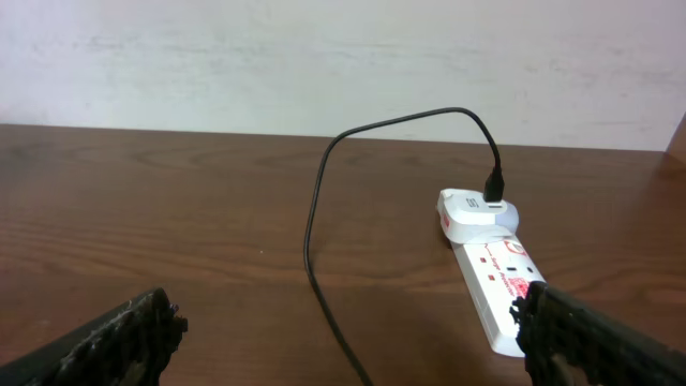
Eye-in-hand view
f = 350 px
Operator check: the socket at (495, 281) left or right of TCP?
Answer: Right
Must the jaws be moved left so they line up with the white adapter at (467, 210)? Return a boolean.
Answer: False
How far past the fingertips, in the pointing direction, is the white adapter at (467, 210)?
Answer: ~8.7 inches
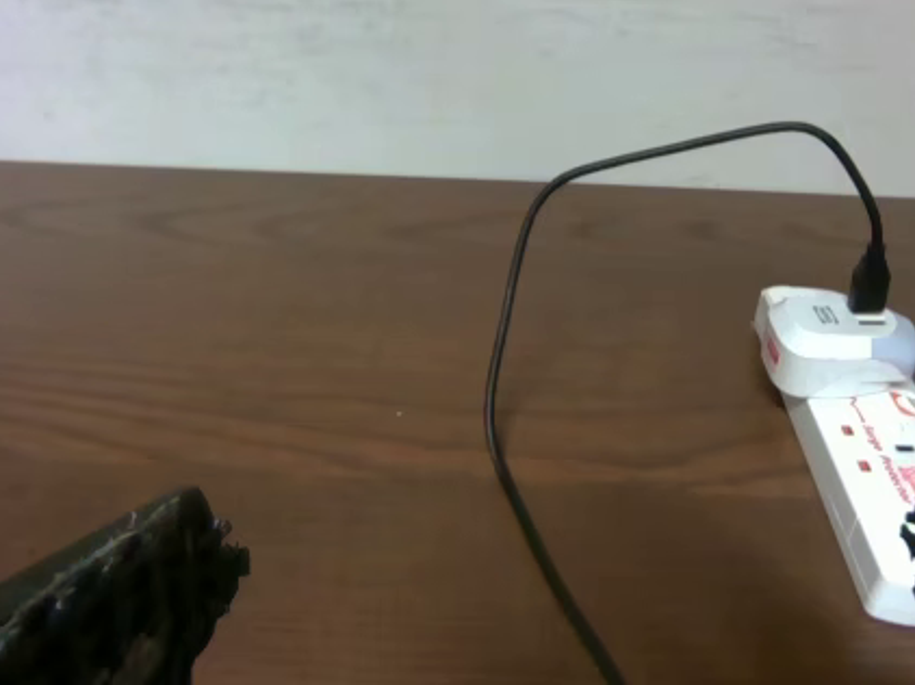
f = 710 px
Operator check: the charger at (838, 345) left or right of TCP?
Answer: Right
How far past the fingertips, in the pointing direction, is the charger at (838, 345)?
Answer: ~8.5 inches
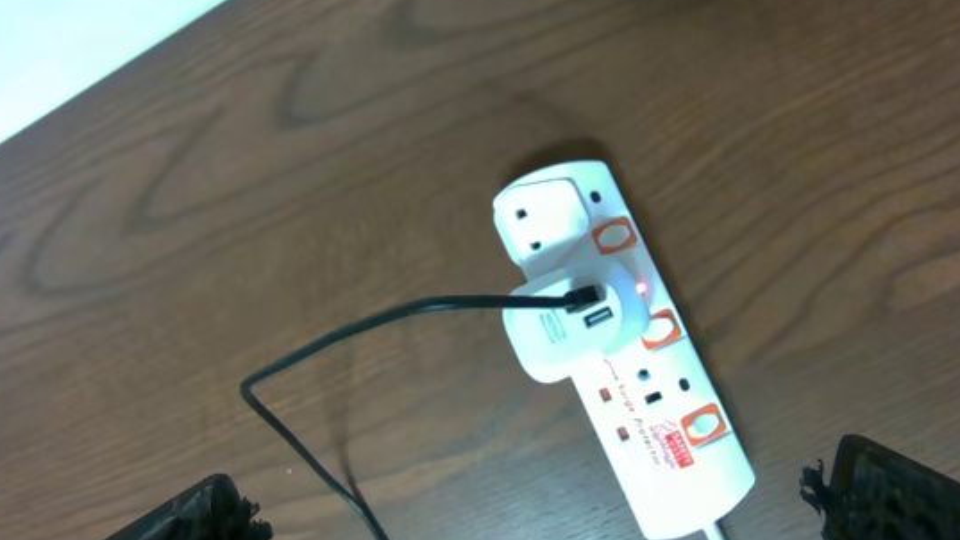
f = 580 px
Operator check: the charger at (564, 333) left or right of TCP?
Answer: Right
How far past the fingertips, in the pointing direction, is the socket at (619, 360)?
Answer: ~7.6 inches
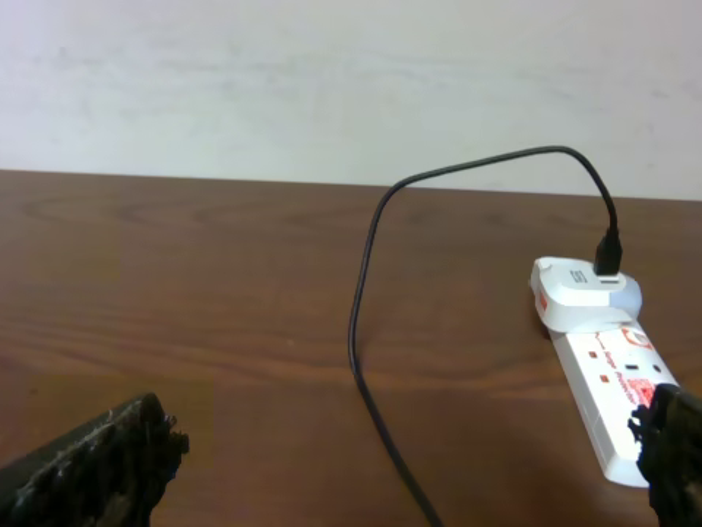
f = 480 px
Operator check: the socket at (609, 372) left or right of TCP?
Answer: Right
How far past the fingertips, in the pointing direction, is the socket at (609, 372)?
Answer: ~6.8 inches
